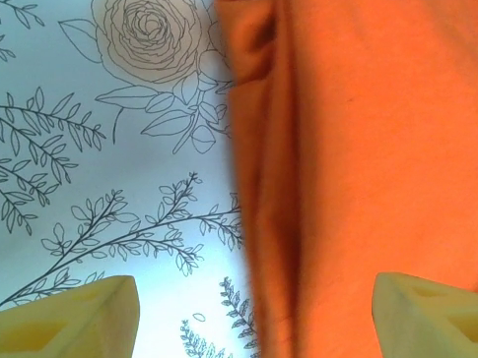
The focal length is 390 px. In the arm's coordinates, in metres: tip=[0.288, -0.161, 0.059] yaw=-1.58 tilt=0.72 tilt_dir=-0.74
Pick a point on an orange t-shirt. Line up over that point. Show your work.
Orange t-shirt: pixel (383, 111)
Spot straight below the gripper: (190, 258)
Error right in the picture ≈ 0.065 m
Error up in the picture ≈ 0.051 m
Picture right, in the arm's axes = (cos(yaw), sin(yaw)) = (cos(-1.58), sin(-1.58)) = (-0.009, -1.000)
Picture up, in the arm's axes = (-sin(yaw), cos(yaw)) = (1.000, -0.009)
Move = error right × picture right + error up × picture up = 0.065 × (-0.009, -1.000) + 0.051 × (1.000, -0.009) = (0.050, -0.065) m
Target = tip + move = (0.288, -0.161) + (0.050, -0.065) = (0.338, -0.226) m
Distance to move = √(0.050² + (-0.065)²) = 0.082 m
Lined up to begin with (within 0.02 m)? 0.082 ≥ 0.02, so no
